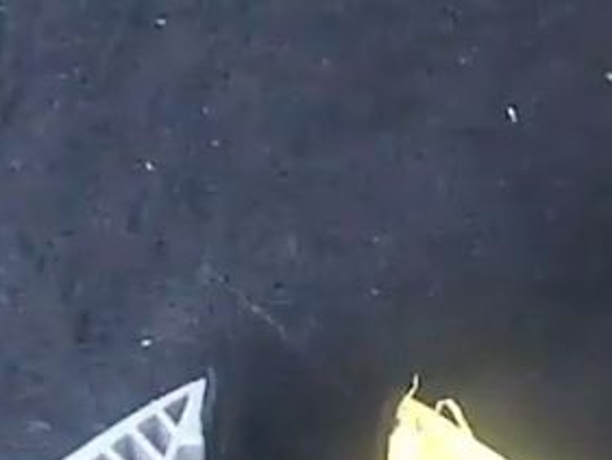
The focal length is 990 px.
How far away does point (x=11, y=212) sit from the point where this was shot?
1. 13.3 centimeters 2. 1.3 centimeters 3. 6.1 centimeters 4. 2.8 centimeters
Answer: 1.
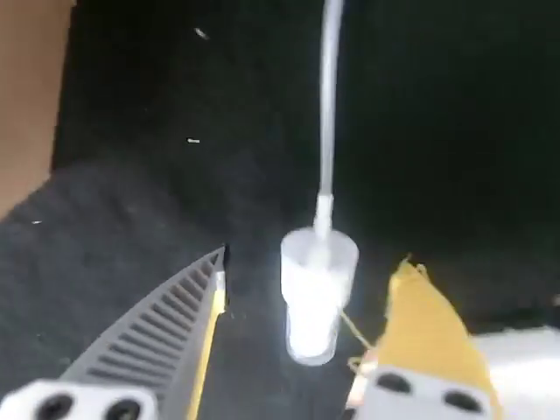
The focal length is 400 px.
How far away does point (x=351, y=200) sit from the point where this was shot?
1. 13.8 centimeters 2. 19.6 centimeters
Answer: 1.
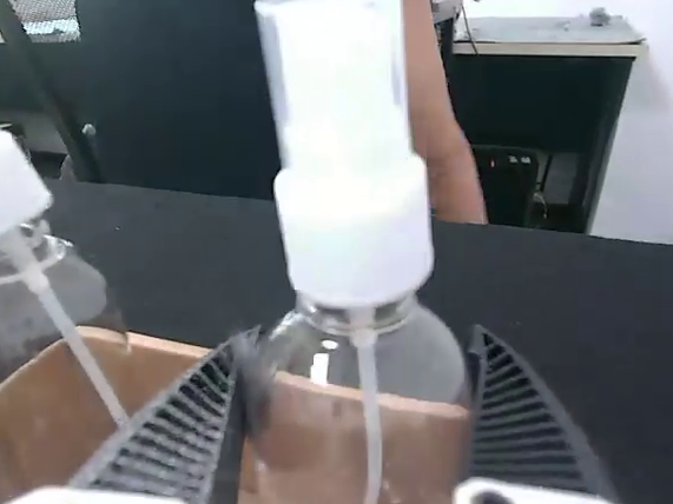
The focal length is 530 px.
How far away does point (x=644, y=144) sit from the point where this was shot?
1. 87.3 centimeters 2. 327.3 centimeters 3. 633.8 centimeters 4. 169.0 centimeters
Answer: 4.
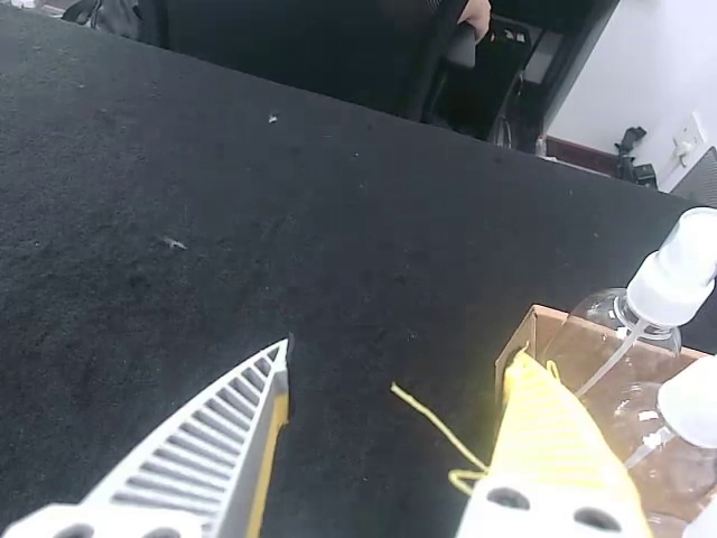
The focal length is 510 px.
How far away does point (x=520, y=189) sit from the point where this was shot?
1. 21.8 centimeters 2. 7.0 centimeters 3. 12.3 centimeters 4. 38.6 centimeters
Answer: 4.
